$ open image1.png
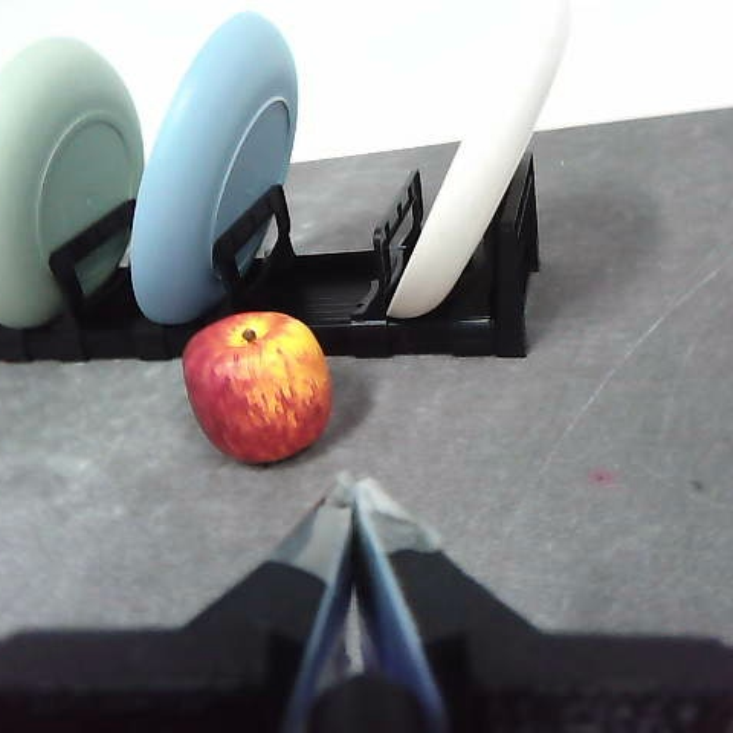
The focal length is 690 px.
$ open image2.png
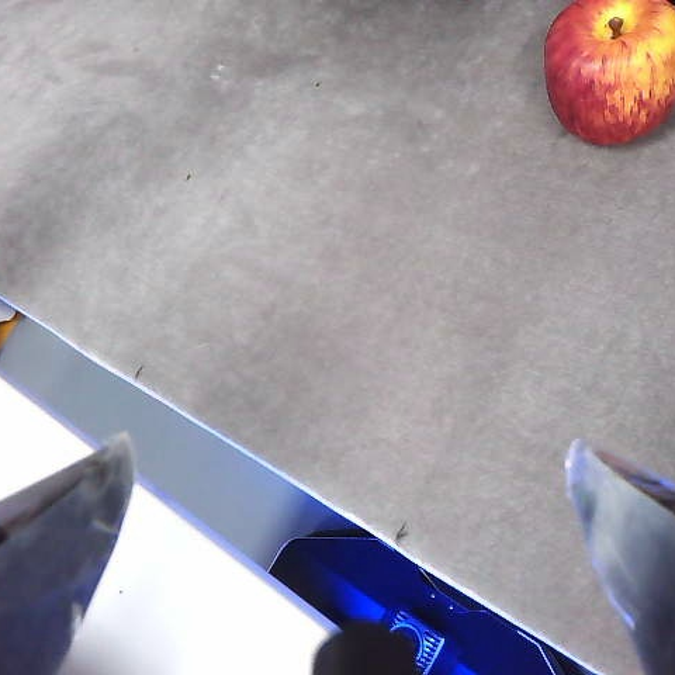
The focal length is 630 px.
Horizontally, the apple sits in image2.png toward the right.
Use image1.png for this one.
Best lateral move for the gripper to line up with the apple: left.
